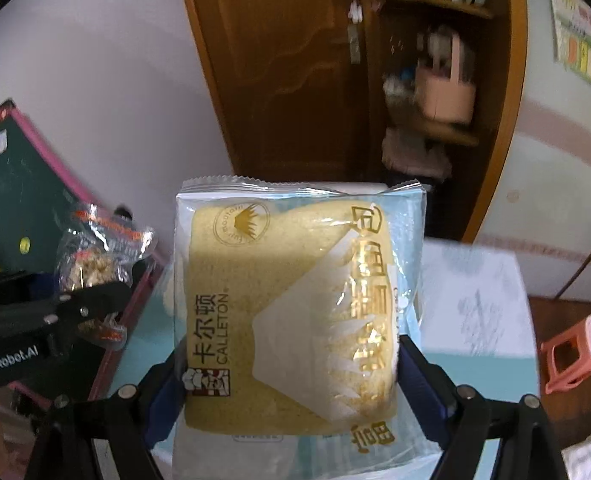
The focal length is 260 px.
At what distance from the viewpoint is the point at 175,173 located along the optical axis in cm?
112.4

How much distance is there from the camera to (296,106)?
4.122 ft

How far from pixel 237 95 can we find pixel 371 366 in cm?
149.5

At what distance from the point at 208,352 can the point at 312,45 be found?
4.351ft

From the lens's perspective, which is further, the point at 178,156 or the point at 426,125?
the point at 178,156

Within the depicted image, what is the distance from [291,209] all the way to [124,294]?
11.1 centimetres

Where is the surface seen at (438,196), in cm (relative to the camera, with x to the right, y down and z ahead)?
(59.9, -19.4, 97.3)

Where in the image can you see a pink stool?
(581, 355)

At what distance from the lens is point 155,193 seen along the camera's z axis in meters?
1.010

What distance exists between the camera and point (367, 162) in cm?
139.8

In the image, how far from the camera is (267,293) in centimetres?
9.4

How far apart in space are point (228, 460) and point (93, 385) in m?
0.633

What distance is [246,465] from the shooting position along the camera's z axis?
0.071m

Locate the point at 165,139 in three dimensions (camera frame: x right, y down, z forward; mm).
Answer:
(-585, -471, 1013)

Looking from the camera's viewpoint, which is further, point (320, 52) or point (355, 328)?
point (320, 52)

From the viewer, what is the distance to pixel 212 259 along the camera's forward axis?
0.318ft

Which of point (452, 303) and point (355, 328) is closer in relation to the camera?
point (355, 328)

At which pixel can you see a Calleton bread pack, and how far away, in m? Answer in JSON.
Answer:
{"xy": [295, 313], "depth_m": 0.092}

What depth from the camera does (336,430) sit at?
7.9 cm
